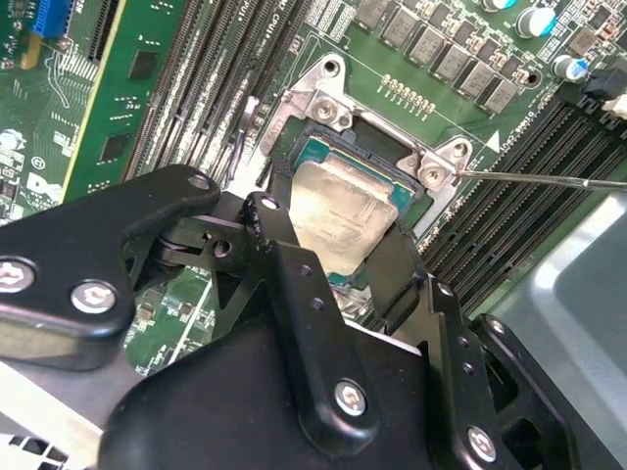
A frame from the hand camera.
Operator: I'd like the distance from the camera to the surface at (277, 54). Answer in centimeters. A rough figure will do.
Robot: 13 cm from the camera.
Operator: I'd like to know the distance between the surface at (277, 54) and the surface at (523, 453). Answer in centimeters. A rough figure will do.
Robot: Roughly 13 cm in a straight line.
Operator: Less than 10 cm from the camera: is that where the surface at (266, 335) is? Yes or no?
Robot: Yes
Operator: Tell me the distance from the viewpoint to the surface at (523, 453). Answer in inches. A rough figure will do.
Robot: Close to 3 in.
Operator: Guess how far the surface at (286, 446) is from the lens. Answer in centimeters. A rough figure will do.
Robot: 6 cm or so.
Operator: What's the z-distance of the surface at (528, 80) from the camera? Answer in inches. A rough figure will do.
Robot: About 5 in from the camera.
